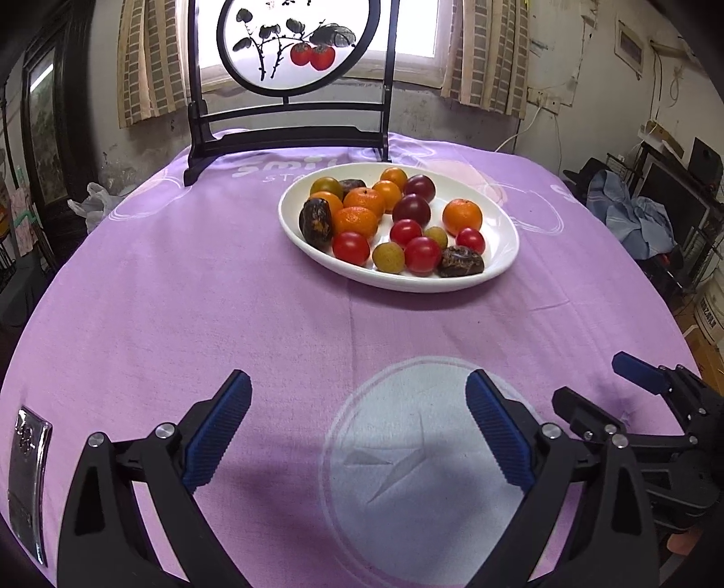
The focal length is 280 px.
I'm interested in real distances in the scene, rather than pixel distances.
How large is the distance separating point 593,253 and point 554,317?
0.628ft

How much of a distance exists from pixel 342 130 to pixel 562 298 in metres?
0.422

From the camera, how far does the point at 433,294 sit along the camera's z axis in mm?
232

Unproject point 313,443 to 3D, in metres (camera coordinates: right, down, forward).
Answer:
(-0.026, 0.085, 0.145)

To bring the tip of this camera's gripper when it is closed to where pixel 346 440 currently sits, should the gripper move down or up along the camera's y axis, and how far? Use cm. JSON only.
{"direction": "down", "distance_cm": 4.9}

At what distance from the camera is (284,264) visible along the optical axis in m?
0.247

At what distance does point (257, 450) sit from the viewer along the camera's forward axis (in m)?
0.138

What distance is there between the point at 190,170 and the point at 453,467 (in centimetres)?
53.6

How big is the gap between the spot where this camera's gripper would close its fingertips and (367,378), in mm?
50

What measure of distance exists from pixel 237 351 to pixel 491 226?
11.51 inches

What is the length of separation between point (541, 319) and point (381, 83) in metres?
1.017

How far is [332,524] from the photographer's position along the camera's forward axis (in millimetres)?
111

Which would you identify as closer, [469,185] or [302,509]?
[302,509]

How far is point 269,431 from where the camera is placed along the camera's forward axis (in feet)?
0.481

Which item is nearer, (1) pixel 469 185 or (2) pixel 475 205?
(2) pixel 475 205

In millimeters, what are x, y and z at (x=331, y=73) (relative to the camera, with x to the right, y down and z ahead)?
(-40, -340, 320)

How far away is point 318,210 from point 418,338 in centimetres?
12.9

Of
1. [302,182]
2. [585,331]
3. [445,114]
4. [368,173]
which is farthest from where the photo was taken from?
[445,114]

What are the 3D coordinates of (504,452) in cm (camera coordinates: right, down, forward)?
(4.9, 5.2, 7.3)

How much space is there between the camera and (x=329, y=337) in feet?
0.648

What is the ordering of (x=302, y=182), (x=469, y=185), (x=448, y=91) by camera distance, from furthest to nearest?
1. (x=448, y=91)
2. (x=469, y=185)
3. (x=302, y=182)

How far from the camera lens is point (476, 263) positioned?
21.5cm

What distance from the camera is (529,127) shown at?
0.862 metres

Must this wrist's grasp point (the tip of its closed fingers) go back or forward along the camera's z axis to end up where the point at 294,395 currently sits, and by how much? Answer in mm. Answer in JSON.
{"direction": "forward", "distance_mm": 34}

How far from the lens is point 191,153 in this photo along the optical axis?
0.378 m

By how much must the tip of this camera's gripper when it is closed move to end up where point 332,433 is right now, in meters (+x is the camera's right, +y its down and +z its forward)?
(-0.015, 0.045, 0.020)

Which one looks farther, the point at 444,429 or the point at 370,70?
the point at 370,70
